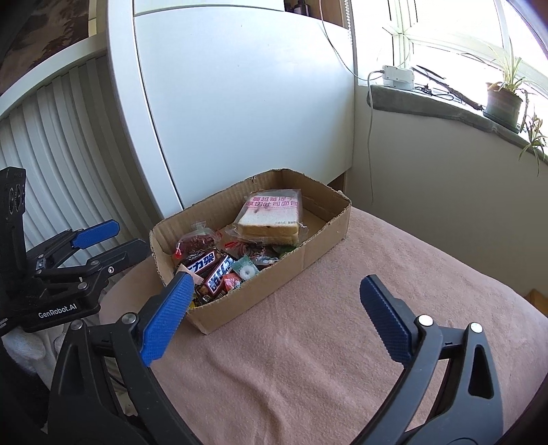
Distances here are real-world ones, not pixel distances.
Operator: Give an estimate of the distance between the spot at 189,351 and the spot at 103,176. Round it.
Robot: 14 inches
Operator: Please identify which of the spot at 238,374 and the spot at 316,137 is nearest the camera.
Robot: the spot at 238,374
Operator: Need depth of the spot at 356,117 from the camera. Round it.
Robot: 25 inches
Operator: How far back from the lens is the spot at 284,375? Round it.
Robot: 7 inches
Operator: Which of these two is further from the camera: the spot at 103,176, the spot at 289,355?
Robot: the spot at 103,176
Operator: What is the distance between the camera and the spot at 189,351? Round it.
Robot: 8 inches
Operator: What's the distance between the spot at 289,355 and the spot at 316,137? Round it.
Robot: 20 inches
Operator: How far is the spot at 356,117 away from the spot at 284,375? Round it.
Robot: 29 inches
